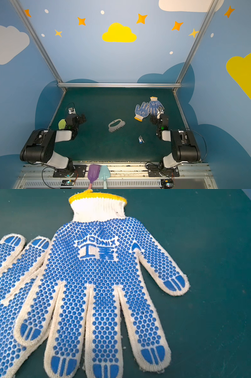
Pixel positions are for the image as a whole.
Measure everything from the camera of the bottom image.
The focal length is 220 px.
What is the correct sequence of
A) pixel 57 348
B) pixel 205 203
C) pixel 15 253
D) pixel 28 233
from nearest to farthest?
pixel 57 348
pixel 15 253
pixel 28 233
pixel 205 203

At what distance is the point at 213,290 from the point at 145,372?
10.8 centimetres

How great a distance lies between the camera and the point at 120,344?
0.177m

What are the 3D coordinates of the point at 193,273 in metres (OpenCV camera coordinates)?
(0.069, -0.010, 0.239)

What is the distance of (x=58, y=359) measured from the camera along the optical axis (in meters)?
0.162

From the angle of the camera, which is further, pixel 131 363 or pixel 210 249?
pixel 210 249

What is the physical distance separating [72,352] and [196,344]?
10.3 cm

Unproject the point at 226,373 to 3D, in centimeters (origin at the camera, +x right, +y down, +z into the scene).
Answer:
(7.6, 6.5, 18.1)

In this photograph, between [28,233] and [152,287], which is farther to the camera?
[28,233]

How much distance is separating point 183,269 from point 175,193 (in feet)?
0.462

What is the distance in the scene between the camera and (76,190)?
30.9cm

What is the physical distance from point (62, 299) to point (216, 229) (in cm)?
20.9

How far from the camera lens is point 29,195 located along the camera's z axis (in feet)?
0.948

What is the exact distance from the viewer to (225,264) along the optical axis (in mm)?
253

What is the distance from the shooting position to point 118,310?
19.2cm

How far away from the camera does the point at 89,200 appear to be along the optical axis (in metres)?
0.275

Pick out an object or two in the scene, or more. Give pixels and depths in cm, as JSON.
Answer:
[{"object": "dotted work gloves", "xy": [85, 290], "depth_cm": 19.8}]

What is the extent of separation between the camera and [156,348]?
179 mm
